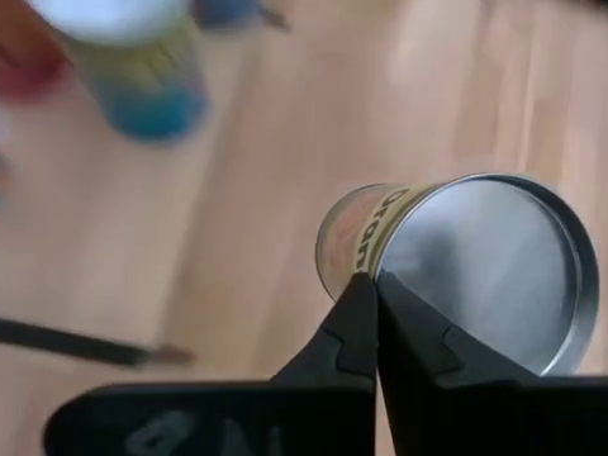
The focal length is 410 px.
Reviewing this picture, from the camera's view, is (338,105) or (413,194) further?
(338,105)

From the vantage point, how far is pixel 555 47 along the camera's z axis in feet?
1.712

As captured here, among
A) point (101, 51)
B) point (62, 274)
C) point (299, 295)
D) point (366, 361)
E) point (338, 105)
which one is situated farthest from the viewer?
point (338, 105)

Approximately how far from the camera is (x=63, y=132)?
0.264 metres

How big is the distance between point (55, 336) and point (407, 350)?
0.227 m

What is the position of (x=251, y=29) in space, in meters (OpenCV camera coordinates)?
(-0.059, -0.227, 0.476)

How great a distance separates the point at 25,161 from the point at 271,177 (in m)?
0.216

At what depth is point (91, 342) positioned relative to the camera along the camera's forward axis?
0.234 m

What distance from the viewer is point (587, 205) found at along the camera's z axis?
1.510 ft

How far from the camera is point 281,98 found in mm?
454

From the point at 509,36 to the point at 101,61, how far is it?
517 millimetres

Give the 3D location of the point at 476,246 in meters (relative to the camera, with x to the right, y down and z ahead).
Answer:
(0.052, 0.006, 0.120)

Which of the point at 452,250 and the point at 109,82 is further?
the point at 109,82

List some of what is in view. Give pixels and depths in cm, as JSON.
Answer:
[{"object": "held can", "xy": [476, 271], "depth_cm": 12.0}]

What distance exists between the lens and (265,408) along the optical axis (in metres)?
0.035

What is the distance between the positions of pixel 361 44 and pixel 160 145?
31.8 cm

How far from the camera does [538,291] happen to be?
12.1 centimetres

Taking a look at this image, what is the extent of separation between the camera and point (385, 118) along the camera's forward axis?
0.463 meters
